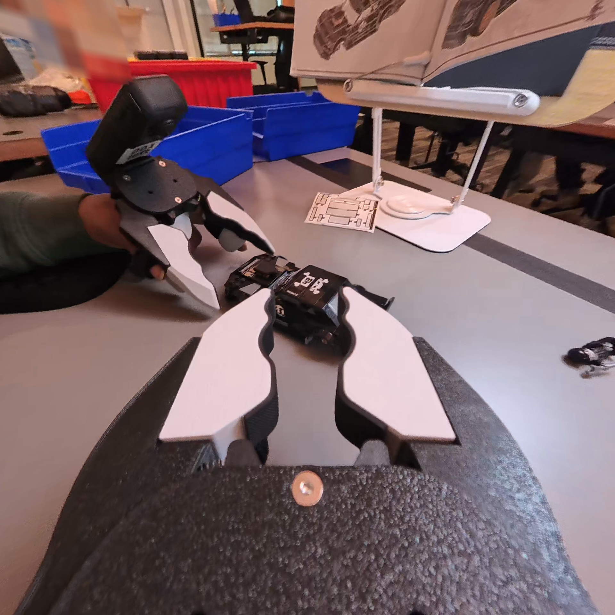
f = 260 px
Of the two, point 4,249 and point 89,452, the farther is point 4,249.
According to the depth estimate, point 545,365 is 22.1 cm from the camera.
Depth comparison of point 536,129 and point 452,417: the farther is point 536,129.
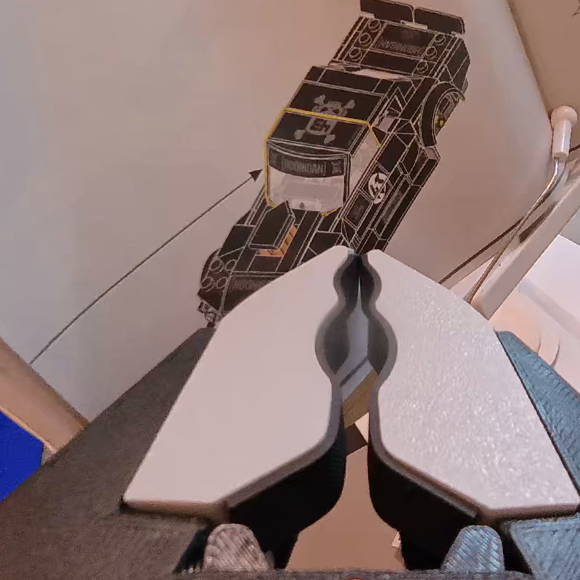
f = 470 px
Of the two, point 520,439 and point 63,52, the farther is point 63,52.
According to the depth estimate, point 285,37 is 12.1 cm from the camera.
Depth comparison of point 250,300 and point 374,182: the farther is point 374,182.
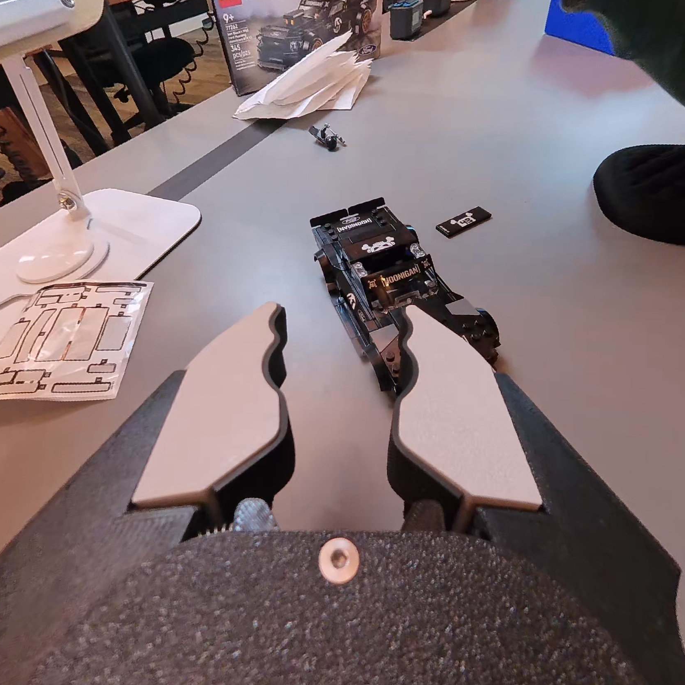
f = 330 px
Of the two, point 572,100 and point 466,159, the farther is point 572,100.
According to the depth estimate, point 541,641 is 4.3 cm from the camera.
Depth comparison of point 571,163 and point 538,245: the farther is point 571,163.
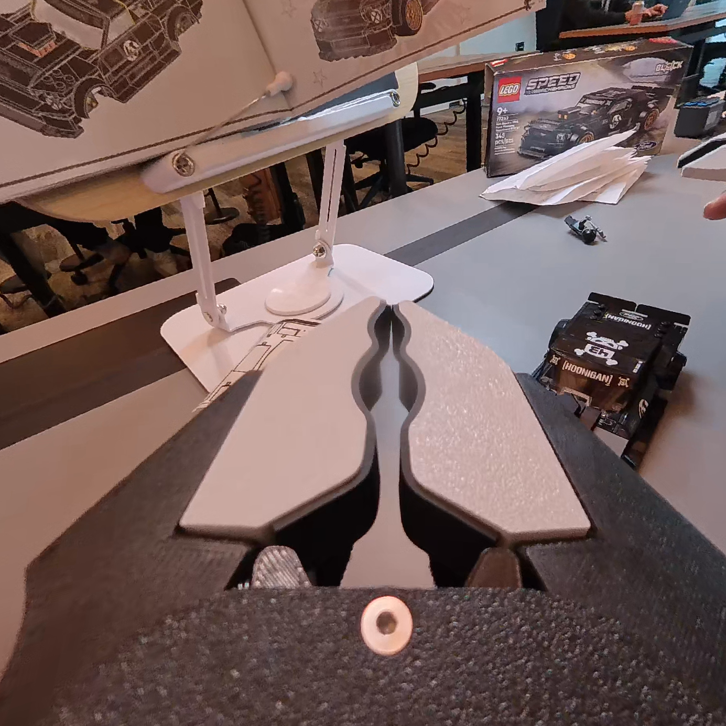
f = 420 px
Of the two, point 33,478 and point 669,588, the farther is point 33,478.
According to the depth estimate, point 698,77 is 327.8 cm from the camera.
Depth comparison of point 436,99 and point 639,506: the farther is point 436,99.
